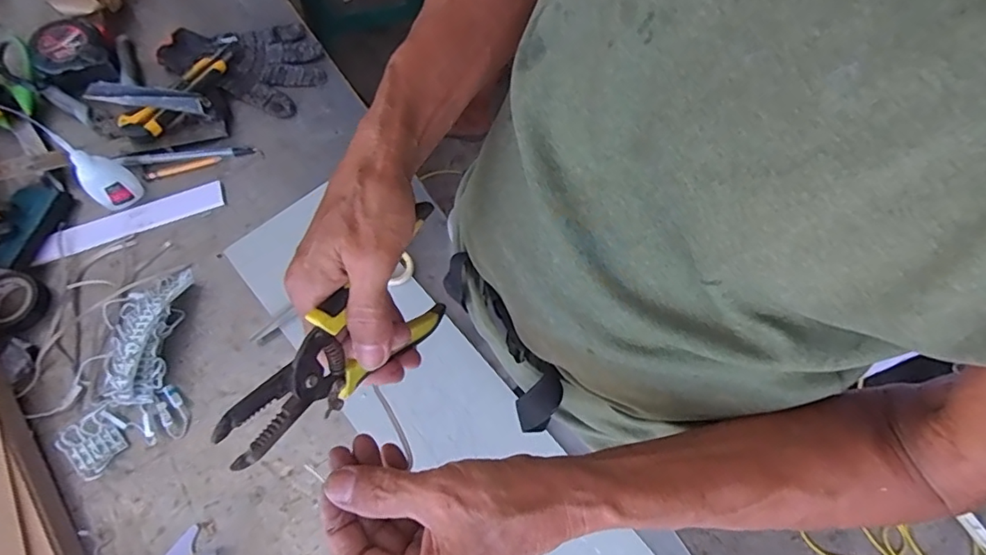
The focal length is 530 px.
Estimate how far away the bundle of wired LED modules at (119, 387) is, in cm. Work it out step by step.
Edge pixels: (191, 268), (87, 480)
Physical size ≈ 22.8 cm
Size in the image = √((191 − 87)² + (480 − 268)²) = 236 px
Distance from the camera = focal length × physical size ÷ size in the image = 530 × 22.8 ÷ 236 = 51.2 cm
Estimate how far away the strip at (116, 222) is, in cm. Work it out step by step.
Edge pixels: (38, 253), (223, 193)
Physical size ≈ 21.6 cm
Size in the image = √((223 − 38)² + (253 − 193)²) = 194 px
Distance from the camera = focal length × physical size ÷ size in the image = 530 × 21.6 ÷ 194 = 59.0 cm
